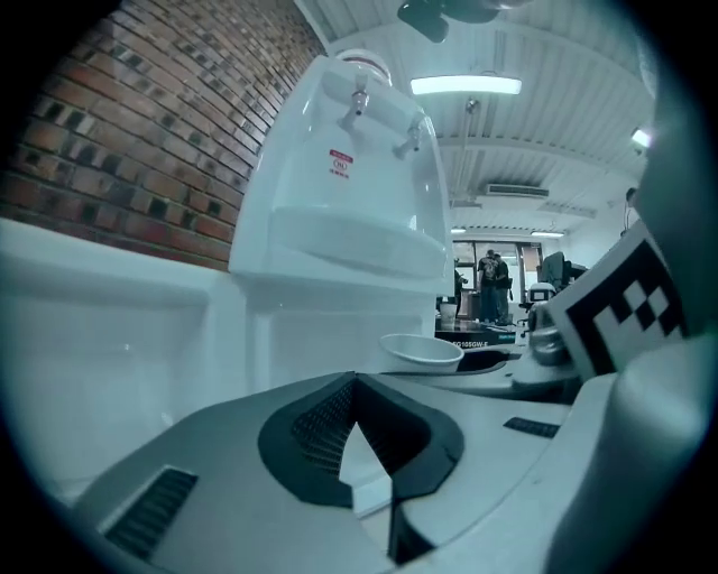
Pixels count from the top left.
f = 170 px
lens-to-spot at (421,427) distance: 0.052 m
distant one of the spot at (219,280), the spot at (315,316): the spot at (315,316)
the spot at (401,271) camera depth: 0.173 m
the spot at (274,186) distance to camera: 0.122 m
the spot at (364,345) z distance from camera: 0.203 m
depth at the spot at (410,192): 0.253 m
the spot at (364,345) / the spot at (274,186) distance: 0.195 m
